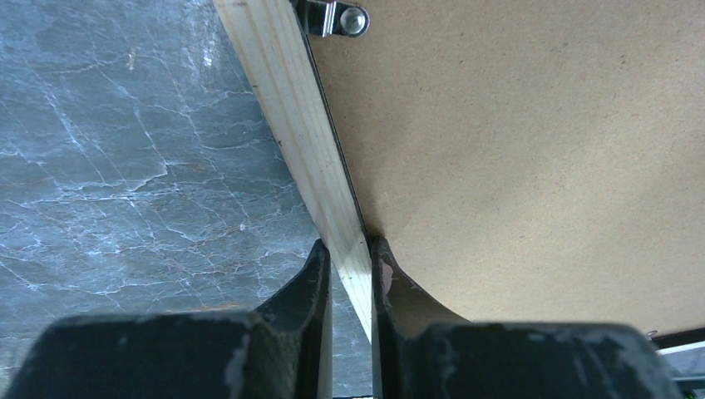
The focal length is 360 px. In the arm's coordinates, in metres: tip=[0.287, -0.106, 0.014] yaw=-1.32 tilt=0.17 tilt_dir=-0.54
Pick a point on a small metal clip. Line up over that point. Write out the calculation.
Small metal clip: at (338, 18)
Going straight down, the gripper lands at: (351, 231)
Error right in the picture ≈ -0.002 m
Error up in the picture ≈ 0.087 m
Picture right, in the arm's axes = (cos(yaw), sin(yaw)) = (cos(-1.32), sin(-1.32)) = (0.248, -0.969)
Picture up, in the arm's axes = (-sin(yaw), cos(yaw)) = (0.969, 0.248)
Move = error right * picture right + error up * picture up = -0.002 * (0.248, -0.969) + 0.087 * (0.969, 0.248) = (0.084, 0.024) m
Goal = tip + move = (0.287, -0.106) + (0.084, 0.024) = (0.371, -0.082) m
Length of the move = sqrt(0.084^2 + 0.024^2) = 0.087 m
Lined up to begin with (within 0.02 m)? 0.087 >= 0.02, so no
